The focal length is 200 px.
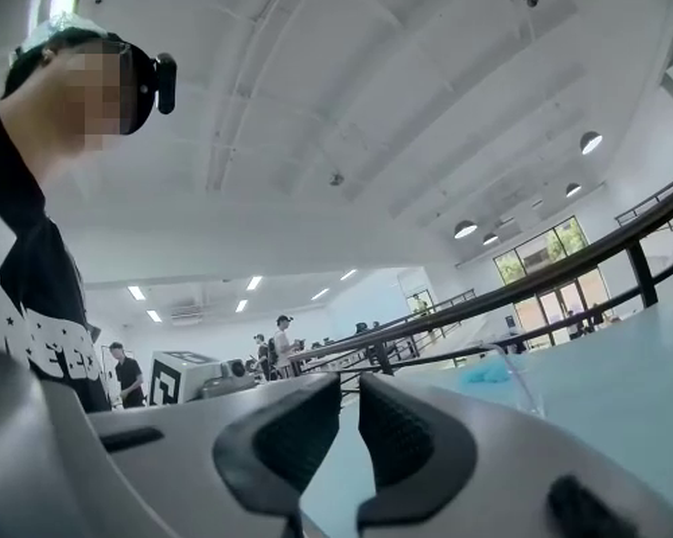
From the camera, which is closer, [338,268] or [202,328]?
[338,268]

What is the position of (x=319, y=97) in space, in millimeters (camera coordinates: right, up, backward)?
(-232, 2201, -2187)

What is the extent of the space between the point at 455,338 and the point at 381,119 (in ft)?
17.987

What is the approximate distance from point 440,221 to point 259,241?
5510mm

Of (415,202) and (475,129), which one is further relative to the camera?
(415,202)

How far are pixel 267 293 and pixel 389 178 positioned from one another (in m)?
4.394

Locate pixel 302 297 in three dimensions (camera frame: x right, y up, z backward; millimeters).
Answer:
(-1010, -849, -5921)

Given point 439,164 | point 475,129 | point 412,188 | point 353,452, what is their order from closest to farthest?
1. point 353,452
2. point 475,129
3. point 439,164
4. point 412,188

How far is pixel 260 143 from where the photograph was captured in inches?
99.61

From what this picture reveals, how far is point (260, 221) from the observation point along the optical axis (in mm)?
3117

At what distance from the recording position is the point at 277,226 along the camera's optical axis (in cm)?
328.1

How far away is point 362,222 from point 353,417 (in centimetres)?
425.7

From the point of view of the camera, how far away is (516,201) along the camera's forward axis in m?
4.870

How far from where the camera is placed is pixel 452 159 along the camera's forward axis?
154.01 inches

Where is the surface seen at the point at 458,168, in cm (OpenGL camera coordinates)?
(276.6, 232.0, -399.0)

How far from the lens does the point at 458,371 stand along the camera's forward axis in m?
0.741

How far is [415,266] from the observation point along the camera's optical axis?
5338mm

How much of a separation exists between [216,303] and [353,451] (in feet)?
20.564

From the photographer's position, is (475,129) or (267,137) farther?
(475,129)

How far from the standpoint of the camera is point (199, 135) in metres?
1.924

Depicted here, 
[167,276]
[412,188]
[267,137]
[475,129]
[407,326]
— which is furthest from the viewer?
[412,188]

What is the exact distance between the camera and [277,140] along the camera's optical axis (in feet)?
8.519

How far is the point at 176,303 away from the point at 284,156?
506.1 centimetres
